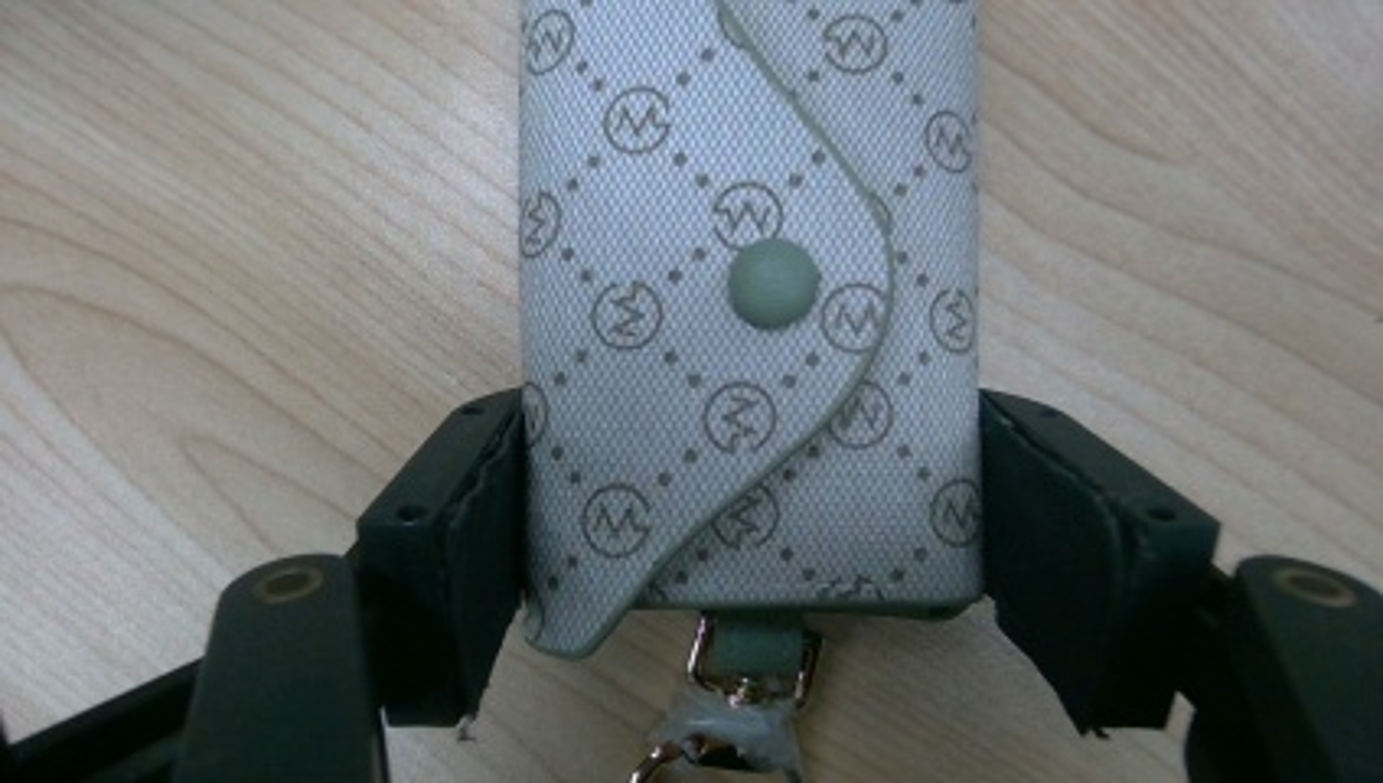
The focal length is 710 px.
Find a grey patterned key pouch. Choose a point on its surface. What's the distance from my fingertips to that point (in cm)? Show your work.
Where the fingertips would meet: pixel (746, 432), depth ≈ 11.2 cm
Grey patterned key pouch: pixel (751, 308), depth ≈ 7.3 cm
Forward = object depth - fingertip depth = 7.3 - 11.2 = -3.9 cm
Right of the fingertips ≈ -0.3 cm
Down from the fingertips ≈ -1.5 cm
Straight-line distance = sqrt(forward^2 + right^2 + down^2) = sqrt((-3.9)^2 + (-0.3)^2 + (-1.5)^2) = 4.2 cm
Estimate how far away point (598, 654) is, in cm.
10.9
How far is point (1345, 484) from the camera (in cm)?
11.1
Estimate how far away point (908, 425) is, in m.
0.079
